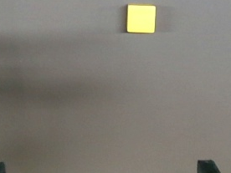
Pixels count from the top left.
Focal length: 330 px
The block located at (141,18) measures 5.5 cm across.
